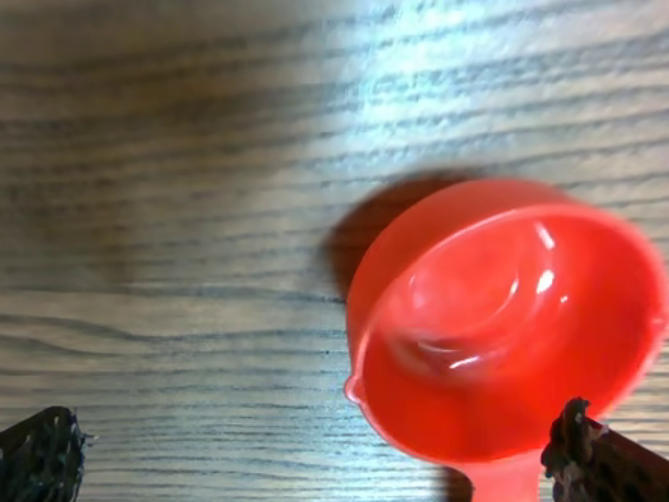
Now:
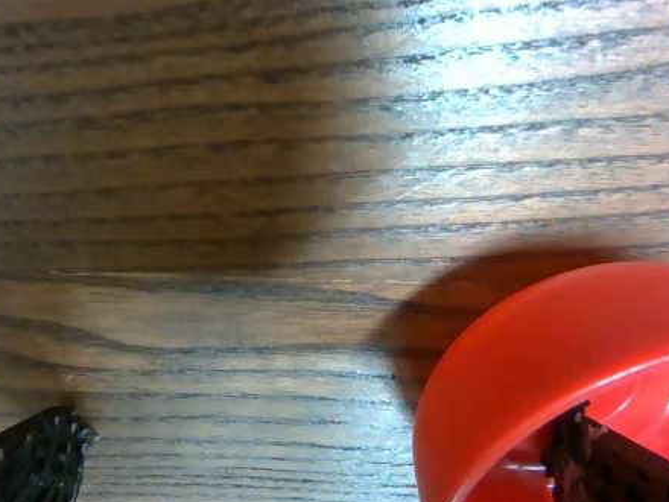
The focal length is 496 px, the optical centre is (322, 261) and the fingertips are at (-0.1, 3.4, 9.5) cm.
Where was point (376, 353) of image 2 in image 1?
[315, 336]
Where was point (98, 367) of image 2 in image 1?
[112, 353]
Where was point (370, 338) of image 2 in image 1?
[310, 324]
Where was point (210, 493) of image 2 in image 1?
[197, 446]
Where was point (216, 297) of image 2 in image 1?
[197, 299]
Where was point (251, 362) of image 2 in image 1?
[224, 345]
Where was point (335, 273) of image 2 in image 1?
[282, 279]
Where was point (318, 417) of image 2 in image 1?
[274, 384]
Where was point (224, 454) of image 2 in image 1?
[206, 415]
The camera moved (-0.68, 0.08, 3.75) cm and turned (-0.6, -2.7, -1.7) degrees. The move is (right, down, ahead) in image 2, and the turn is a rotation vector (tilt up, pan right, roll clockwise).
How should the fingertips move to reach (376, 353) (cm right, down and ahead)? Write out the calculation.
Match in image 1: (315, 336)
Lens distortion: small
Corrected for the turn = (315, 336) rotated by (0.6, 2.7, 1.7) degrees = (336, 331)
Parallax in x = 336 − 376 = -40 px
Pixels from centre = 336 − 322 = 14 px
Depth = (focal length × move right − pixels from centre × move ahead) / parallax = (496 × (-0.68) − 14 × 3.75) / (-40) = (-337.28 − 52.5) / (-40) = -389.78 / (-40) = 9.7 cm
Right of the camera = (x − centre x) × depth / focal length = (376 − 322) × 9.7 / 496 = 1.1 cm
Down from the camera = (y − centre y) × depth / focal length = (353 − 261) × 9.7 / 496 = 1.8 cm
From the fingertips = (right, down, depth) − fingertips = (1.1, 1.8, 9.7) − (-0.1, 3.4, 9.5) = (1.2, -1.6, 0.2) cm
Between the fingers? maybe
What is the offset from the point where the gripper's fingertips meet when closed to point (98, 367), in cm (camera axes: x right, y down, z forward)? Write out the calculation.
Match in image 1: (112, 353)
Lens distortion: small
Corrected for the turn = (112, 353) rotated by (0.6, 2.7, 1.7) degrees = (137, 340)
Parallax in x = 137 − 98 = 39 px
Pixels from centre = 137 − 322 = -185 px
Depth = (focal length × move right − pixels from centre × move ahead) / parallax = (496 × (-0.68) − (-185) × 3.75) / 39 = (-337.28 − (-693.75)) / 39 = 356.47 / 39 = 9.1 cm
Right of the camera = (x − centre x) × depth / focal length = (98 − 322) × 9.1 / 496 = -4.1 cm
Down from the camera = (y − centre y) × depth / focal length = (367 − 261) × 9.1 / 496 = 1.9 cm
From the fingertips = (right, down, depth) − fingertips = (-4.1, 1.9, 9.1) − (-0.1, 3.4, 9.5) = (-4.0, -1.5, -0.4) cm
Between the fingers? maybe
